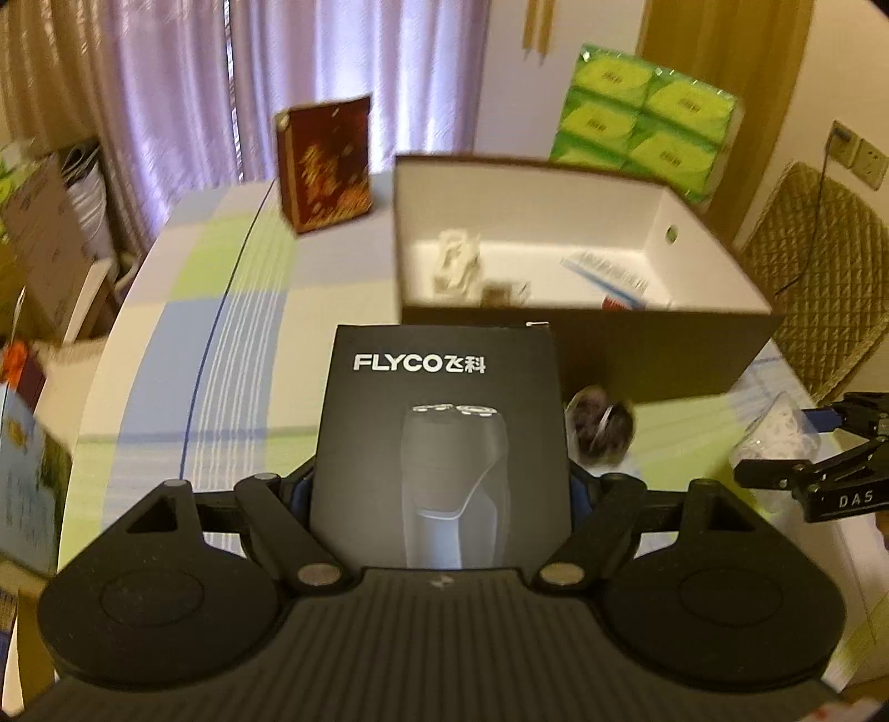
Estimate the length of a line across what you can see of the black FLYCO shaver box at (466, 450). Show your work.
Physical size ≈ 7.3 cm
Opposite edges: (317, 449), (565, 451)
Size in pixels = sqrt((565 - 317)^2 + (451 - 449)^2) = 248 px
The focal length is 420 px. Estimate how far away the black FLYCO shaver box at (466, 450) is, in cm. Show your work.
Depth = focal length * physical size / size in pixels = 420 * 7.3 / 248 = 12.4 cm
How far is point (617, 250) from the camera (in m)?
0.52
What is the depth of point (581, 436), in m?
0.29
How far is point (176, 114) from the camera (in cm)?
102.0
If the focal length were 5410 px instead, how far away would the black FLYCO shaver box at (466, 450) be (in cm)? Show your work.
Depth = focal length * physical size / size in pixels = 5410 * 7.3 / 248 = 159.2 cm
